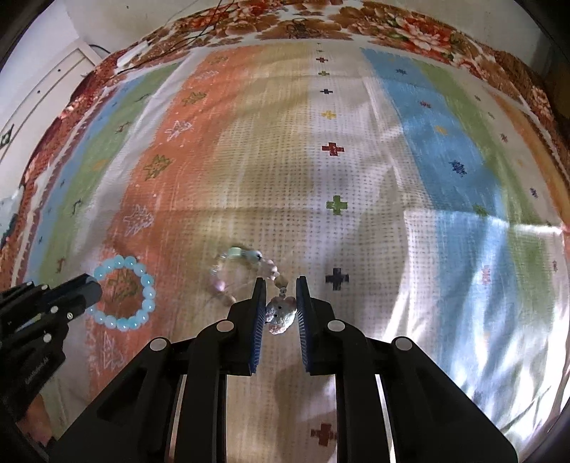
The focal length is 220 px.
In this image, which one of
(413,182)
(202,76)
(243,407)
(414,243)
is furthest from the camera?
(202,76)

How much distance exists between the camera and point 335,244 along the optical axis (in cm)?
15.5

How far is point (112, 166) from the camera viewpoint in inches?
8.96

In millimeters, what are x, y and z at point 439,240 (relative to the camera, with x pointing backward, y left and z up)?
(-143, -124, -6)

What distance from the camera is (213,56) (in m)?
0.33

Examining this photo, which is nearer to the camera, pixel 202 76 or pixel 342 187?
pixel 342 187

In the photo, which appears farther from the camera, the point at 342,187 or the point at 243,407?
the point at 342,187

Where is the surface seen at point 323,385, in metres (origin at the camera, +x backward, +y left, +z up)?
(-0.117, -0.026, -0.100)

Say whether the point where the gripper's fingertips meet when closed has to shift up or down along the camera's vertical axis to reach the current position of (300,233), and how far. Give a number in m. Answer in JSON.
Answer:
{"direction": "up", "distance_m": 0.036}

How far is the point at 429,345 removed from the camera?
118 millimetres

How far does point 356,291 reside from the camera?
0.14m

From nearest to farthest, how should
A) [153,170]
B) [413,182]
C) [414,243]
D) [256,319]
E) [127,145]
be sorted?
1. [256,319]
2. [414,243]
3. [413,182]
4. [153,170]
5. [127,145]

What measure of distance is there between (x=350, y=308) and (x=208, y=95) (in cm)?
31.9

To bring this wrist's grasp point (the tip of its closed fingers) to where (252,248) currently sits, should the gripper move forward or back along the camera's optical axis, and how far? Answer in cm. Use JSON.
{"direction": "forward", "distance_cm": 3.1}

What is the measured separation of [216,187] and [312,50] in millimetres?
339

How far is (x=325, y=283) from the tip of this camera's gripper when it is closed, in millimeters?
32

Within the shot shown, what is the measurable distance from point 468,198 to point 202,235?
24.8cm

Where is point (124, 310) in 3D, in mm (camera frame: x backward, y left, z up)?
(-149, 144, -70)

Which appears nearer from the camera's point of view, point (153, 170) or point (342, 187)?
point (342, 187)

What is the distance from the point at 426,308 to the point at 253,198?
161 millimetres

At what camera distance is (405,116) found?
0.21 meters

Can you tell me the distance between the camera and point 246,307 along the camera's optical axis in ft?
0.31

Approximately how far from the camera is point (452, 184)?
0.533ft

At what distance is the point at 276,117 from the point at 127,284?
8.98 inches

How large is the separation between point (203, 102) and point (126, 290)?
0.846 feet

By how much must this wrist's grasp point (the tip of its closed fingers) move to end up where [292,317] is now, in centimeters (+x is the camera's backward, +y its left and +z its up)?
(0.3, -0.4, -1.5)

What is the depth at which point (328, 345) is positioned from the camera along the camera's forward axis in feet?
0.24
